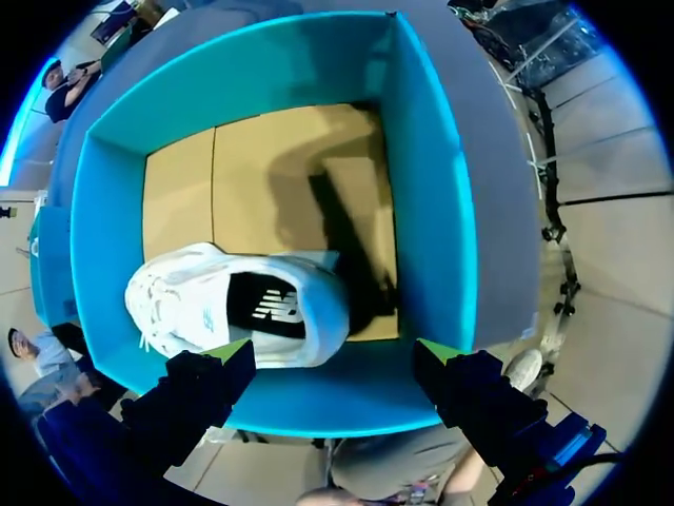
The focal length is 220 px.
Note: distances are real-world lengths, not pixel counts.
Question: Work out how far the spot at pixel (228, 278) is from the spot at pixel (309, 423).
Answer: 4.6 in.

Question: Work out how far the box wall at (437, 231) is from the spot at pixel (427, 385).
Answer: 3.5 in.

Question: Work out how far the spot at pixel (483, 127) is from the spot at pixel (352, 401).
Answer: 14.1 in.

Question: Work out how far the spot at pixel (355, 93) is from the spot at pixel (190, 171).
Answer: 9.1 in.

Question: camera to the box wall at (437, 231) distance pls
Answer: 5.1 in.

